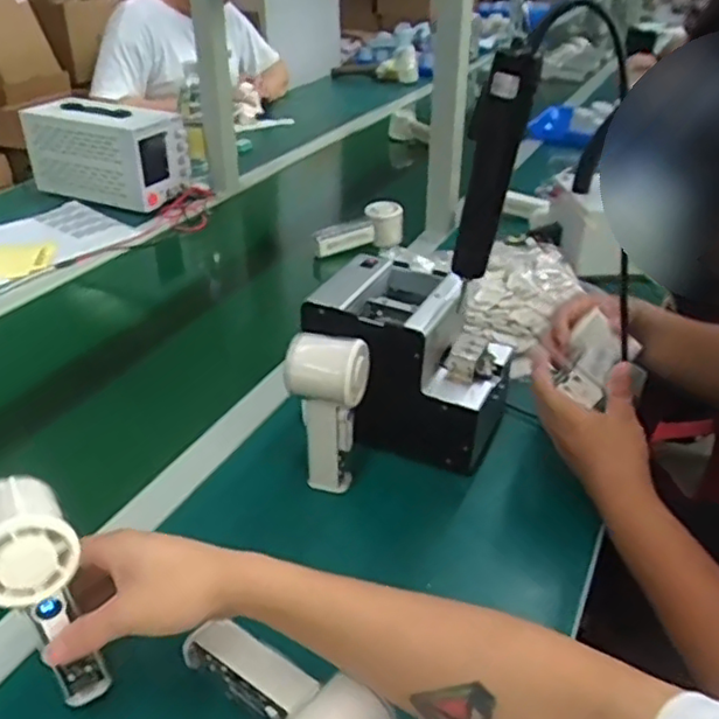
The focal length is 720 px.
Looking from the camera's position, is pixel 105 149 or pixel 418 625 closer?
pixel 418 625

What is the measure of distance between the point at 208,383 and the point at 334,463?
3.767ft

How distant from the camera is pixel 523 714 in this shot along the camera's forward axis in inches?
14.40

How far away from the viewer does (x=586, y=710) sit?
35.3cm

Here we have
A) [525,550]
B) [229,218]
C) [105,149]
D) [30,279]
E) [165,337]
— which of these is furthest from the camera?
[165,337]

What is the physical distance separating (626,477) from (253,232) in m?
1.98

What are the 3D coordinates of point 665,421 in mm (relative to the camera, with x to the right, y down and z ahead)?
(781, 159, 1831)

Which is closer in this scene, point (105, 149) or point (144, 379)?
point (105, 149)

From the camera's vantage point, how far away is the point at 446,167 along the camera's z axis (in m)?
1.11

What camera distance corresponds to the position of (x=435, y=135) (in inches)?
45.01

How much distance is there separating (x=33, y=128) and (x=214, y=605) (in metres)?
1.13

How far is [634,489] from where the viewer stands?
0.56 meters

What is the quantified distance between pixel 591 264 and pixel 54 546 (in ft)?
2.92

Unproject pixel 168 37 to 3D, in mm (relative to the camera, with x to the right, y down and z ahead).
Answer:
(-456, -769, 1716)

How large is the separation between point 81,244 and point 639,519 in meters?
0.93

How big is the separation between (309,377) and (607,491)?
25.8 cm

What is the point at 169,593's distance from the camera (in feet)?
1.43

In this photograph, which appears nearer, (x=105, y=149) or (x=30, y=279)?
(x=30, y=279)

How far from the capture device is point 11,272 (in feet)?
3.37

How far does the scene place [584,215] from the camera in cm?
102.3

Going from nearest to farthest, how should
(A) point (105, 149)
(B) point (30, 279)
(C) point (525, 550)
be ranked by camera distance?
(C) point (525, 550), (B) point (30, 279), (A) point (105, 149)

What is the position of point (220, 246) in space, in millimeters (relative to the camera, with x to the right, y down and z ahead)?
(-278, -224, 1431)

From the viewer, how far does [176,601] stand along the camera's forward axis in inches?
17.06
